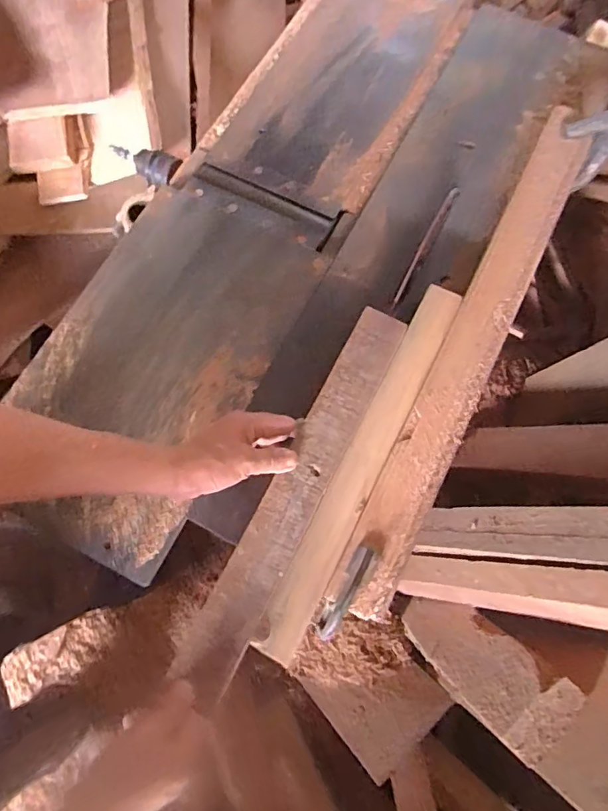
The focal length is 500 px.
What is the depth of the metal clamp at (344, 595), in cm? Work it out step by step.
Opposite edges: (370, 547), (320, 639)
Real span: about 10.3 cm
Span in the image = sqrt((370 - 320)^2 + (639 - 547)^2) = 105 px
Distance from the camera = focal length * real span / span in the image = 500 * 10.3 / 105 = 49.0 cm
